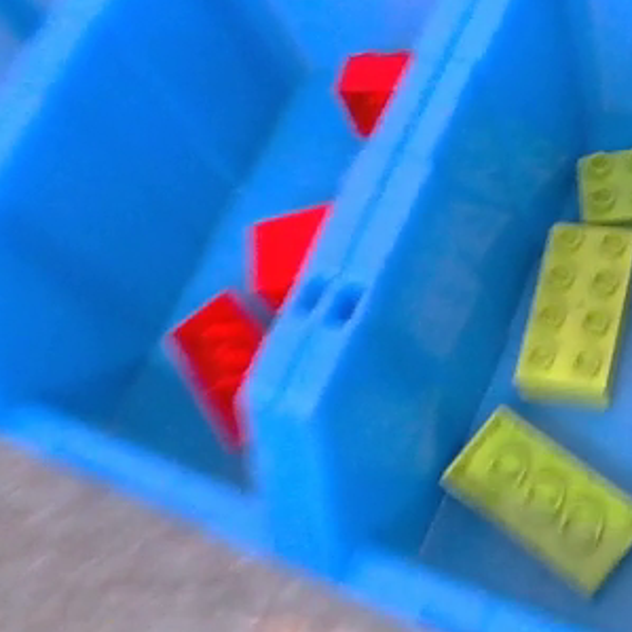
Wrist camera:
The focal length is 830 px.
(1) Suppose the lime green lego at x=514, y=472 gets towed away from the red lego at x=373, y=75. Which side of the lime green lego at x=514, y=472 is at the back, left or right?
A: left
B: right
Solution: A: left
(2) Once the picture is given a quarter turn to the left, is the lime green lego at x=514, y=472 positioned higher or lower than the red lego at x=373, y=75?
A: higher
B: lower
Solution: A: higher
